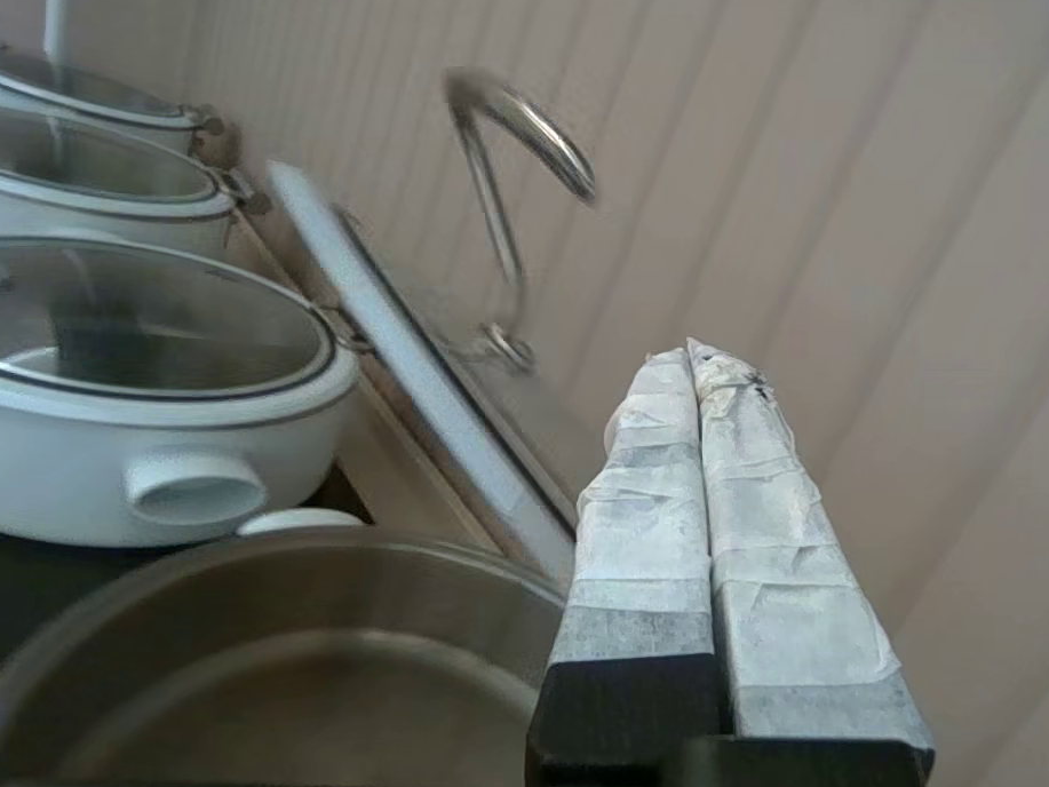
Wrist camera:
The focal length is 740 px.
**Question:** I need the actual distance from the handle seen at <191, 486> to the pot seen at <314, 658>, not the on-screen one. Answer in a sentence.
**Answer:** The handle seen at <191, 486> and the pot seen at <314, 658> sit about 15 centimeters from each other.

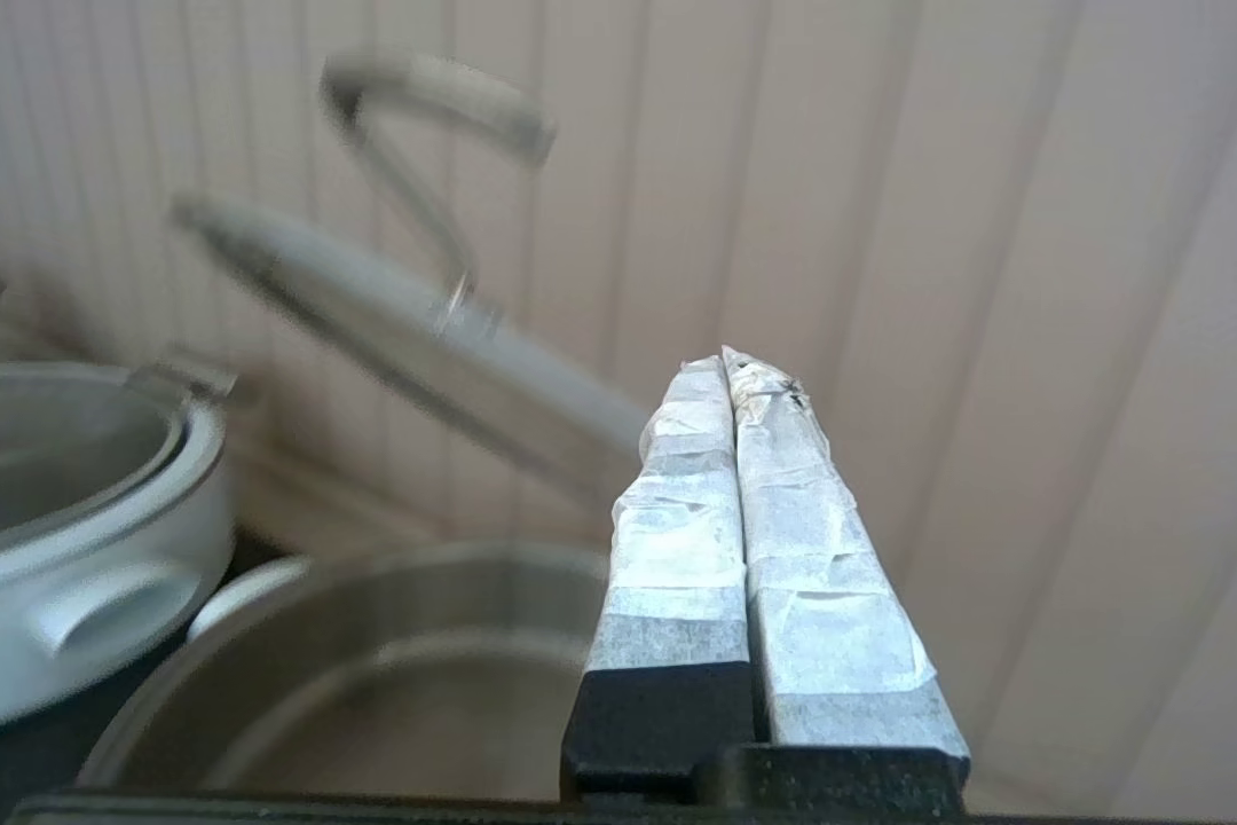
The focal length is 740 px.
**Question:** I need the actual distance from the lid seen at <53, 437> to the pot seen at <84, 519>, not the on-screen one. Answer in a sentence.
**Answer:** The lid seen at <53, 437> and the pot seen at <84, 519> sit about 22 centimeters from each other.

